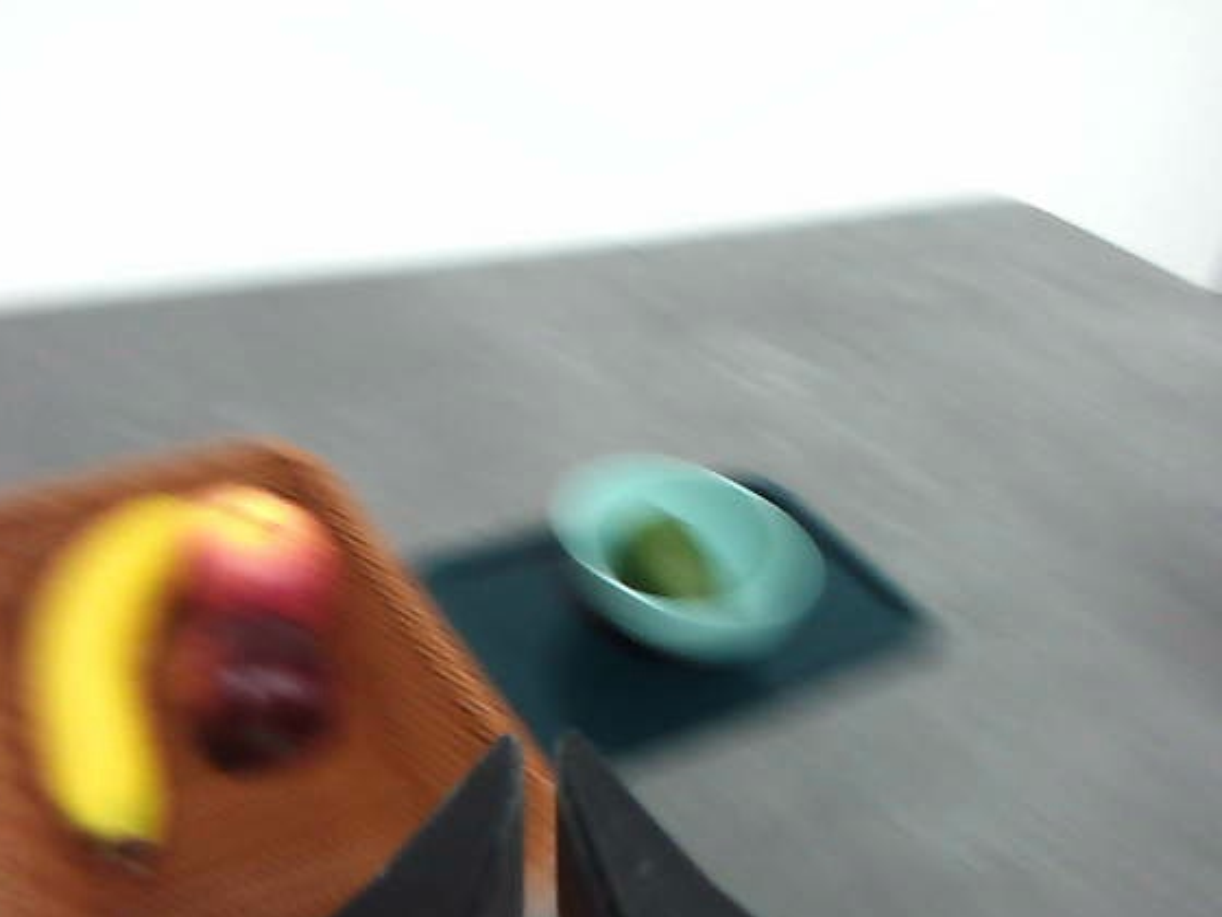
Longest visible extent of the teal bowl at (x=769, y=566), in inches? Answer in JSON.
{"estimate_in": 6.8}

Report the depth value at the dark tray at (x=559, y=664). Use inches. Answer in JSON.
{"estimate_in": 20.2}

What width must the gripper clear to close on the red apple at (x=265, y=555), in inches? Answer in JSON.
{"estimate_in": 2.8}

Find the distance between the red apple at (x=265, y=555) and the camera. Use inches. Answer in JSON.
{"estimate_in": 17.9}

What depth does the camera see the banana at (x=99, y=605) at, in inches? Answer in JSON.
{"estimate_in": 17.5}

